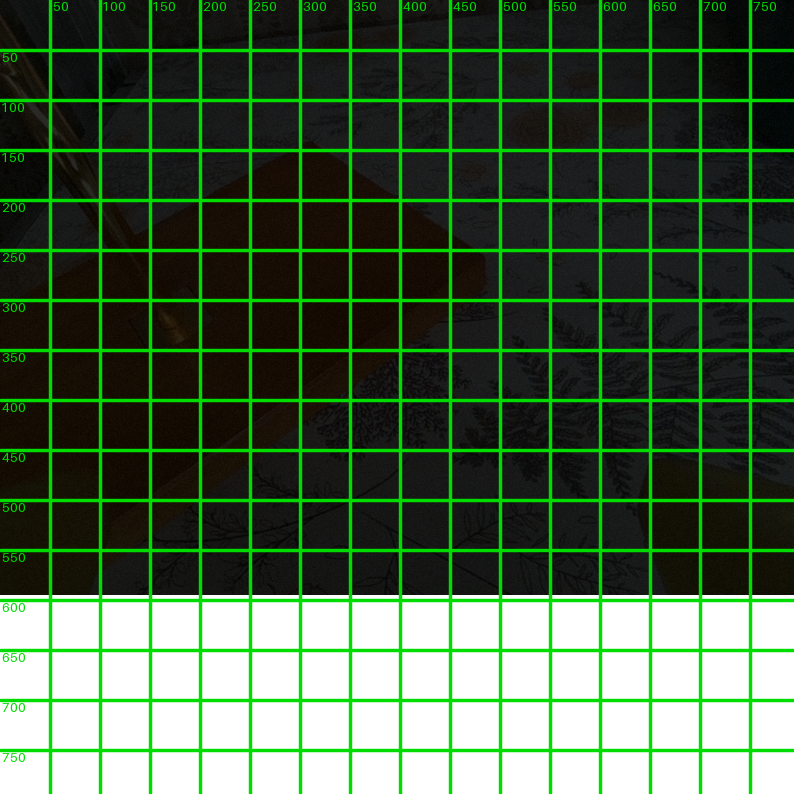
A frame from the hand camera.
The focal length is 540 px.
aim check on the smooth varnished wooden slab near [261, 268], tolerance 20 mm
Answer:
no
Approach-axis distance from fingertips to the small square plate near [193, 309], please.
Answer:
around 111 mm
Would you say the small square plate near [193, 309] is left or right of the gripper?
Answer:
left
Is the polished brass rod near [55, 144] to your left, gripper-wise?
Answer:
yes
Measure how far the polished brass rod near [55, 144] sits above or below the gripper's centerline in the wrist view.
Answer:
up: 45 mm
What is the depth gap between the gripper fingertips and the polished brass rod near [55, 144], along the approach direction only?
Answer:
around 81 mm
